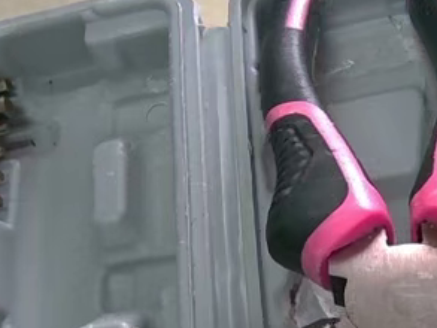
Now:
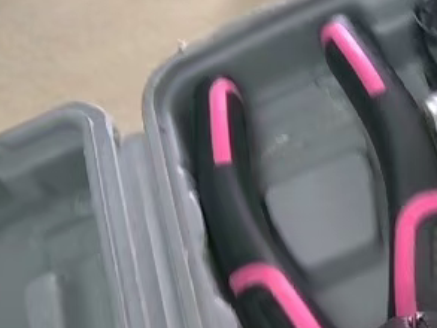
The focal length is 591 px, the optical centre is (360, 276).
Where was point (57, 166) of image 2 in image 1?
[140, 42]
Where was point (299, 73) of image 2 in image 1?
[377, 5]
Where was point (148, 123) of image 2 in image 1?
[233, 20]
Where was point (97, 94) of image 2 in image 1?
out of view
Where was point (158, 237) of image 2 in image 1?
[225, 128]
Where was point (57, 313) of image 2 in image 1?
[120, 176]
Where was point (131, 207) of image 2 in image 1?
[205, 96]
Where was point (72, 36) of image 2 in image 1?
out of view
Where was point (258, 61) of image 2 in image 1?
out of view
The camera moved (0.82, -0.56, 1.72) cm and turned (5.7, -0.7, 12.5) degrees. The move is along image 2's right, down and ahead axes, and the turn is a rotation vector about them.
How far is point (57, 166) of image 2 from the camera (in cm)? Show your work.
Match in image 1: (140, 42)
Lens distortion: small
Without the rotation = (140, 42) rotated by (-5.7, 0.7, -12.5) degrees = (117, 158)
Disparity in x = 117 − 57 = 60 px
Pixels from centre = 117 − 360 = -243 px
Depth = (focal length × move right − pixels from centre × move ahead) ÷ disparity = (591 × 0.82 − (-243) × 1.72) ÷ 60 = (484.62 − (-417.96)) ÷ 60 = 902.58 ÷ 60 = 15.0 cm
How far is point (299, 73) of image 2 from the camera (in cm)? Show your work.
Match in image 1: (377, 5)
Lens distortion: small
Without the rotation = (377, 5) rotated by (-5.7, 0.7, -12.5) degrees = (333, 75)
Disparity in x = 333 − 299 = 34 px
Pixels from centre = 333 − 360 = -27 px
Depth = (focal length × move right − pixels from centre × move ahead) ÷ disparity = (591 × 0.82 − (-27) × 1.72) ÷ 34 = (484.62 − (-46.44)) ÷ 34 = 531.06 ÷ 34 = 15.6 cm
